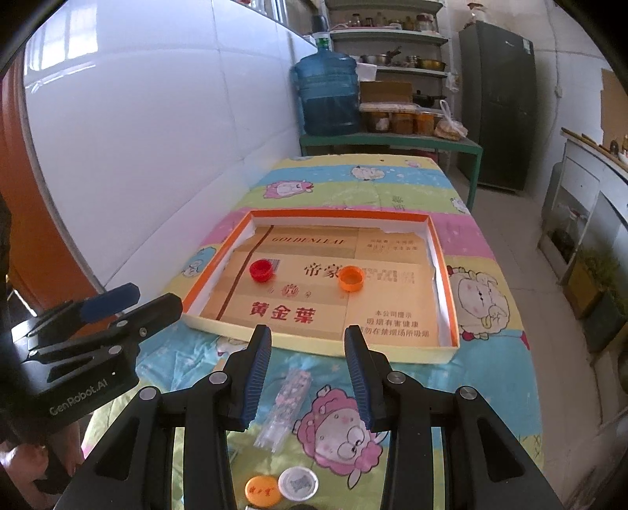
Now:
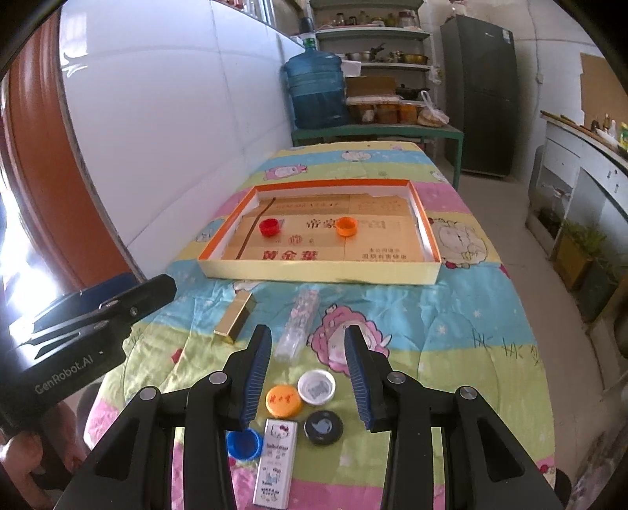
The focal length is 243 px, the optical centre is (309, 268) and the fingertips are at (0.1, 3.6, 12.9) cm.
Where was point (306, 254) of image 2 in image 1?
[301, 313]
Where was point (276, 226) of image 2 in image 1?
[269, 270]
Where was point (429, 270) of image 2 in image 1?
[445, 352]
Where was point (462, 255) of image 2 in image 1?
[482, 320]
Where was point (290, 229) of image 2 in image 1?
[285, 275]
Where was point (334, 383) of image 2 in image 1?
[317, 482]
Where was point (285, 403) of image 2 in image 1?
[265, 496]
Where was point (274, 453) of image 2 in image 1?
out of view
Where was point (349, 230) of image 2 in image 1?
[354, 284]
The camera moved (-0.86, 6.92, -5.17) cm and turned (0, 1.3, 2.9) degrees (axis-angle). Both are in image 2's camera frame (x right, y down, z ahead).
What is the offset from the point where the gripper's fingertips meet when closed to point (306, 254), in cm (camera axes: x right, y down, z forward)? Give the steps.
In image 1: (301, 313)
Lens distortion: small
Corrected for the turn = (301, 313) rotated by (0, -1.3, -2.9) degrees = (298, 314)
Disparity in y = 314 - 254 = 60 px
Pixels from centre = 314 - 268 = 46 px
Depth = (focal length * move down - pixels from centre * move ahead) / disparity = (243 * 6.92 - 46 * (-5.17)) / 60 = (1681.56 - (-237.82)) / 60 = 1919.38 / 60 = 32.0 cm
Right of the camera = (x - centre x) * depth / focal length = (306 - 309) * 32.0 / 243 = -0.4 cm
Down from the camera = (y - centre y) * depth / focal length = (254 - 268) * 32.0 / 243 = -1.8 cm
From the fingertips = (right, down, depth) - fingertips = (-0.4, -1.8, 32.0) - (0.1, 3.6, 12.9) = (-0.5, -5.4, 19.1) cm
Is that point where the fingertips would close? no
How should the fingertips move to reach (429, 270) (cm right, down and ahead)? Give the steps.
In image 1: (445, 352)
Lens distortion: too large to triangulate
Depth ~ 23.8 cm
Right of the camera ~ 12.8 cm
Down from the camera ~ 0.2 cm
From the fingertips = (right, down, depth) - fingertips = (12.8, 0.2, 23.8) - (0.1, 3.6, 12.9) = (12.7, -3.4, 10.9) cm
Is that point where the fingertips would close? no
